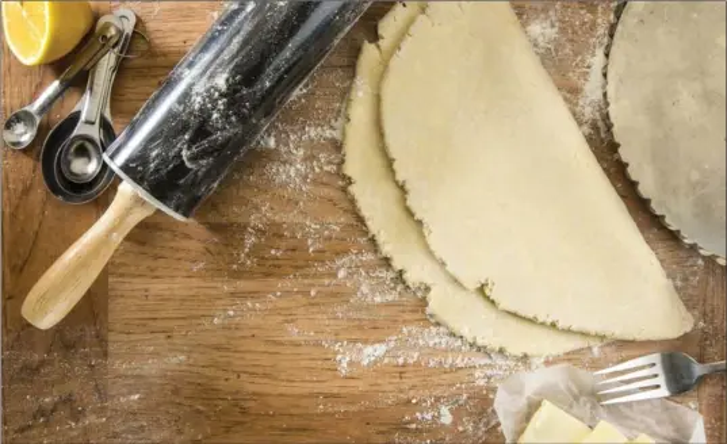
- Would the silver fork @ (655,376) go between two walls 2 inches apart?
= yes
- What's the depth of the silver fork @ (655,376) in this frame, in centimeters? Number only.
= 67.9
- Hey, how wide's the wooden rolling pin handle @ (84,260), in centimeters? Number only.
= 2.3
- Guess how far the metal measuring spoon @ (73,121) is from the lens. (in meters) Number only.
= 0.674
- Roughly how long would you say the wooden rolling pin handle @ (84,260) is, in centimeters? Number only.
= 9.9
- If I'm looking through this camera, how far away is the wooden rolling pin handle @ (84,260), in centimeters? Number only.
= 63.6
